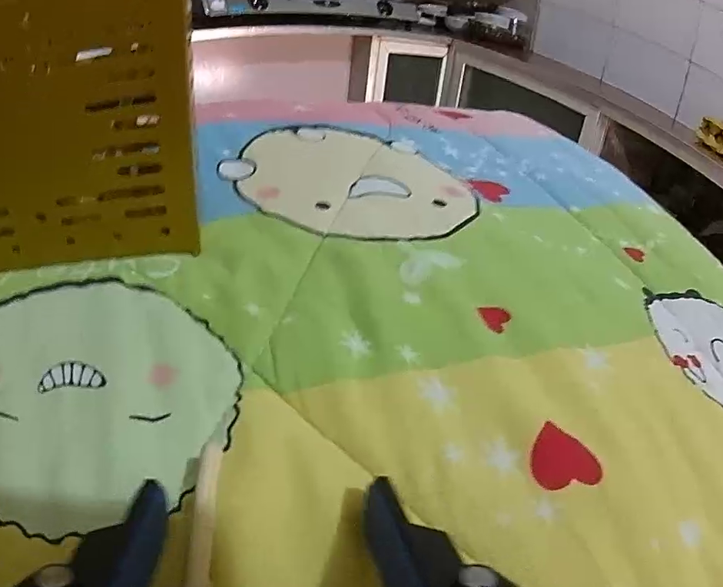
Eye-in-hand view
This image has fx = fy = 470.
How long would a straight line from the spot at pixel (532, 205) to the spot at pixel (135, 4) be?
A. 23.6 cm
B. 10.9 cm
A
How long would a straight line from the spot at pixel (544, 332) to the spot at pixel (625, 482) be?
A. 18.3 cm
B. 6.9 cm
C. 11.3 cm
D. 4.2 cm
B
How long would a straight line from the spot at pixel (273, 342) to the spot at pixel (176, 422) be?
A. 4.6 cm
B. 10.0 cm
A
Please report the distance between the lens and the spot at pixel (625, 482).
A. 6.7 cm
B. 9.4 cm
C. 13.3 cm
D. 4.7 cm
C
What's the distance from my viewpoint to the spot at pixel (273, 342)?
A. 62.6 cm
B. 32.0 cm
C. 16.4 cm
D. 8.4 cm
C
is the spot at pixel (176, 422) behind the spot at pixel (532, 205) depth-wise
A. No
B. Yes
A
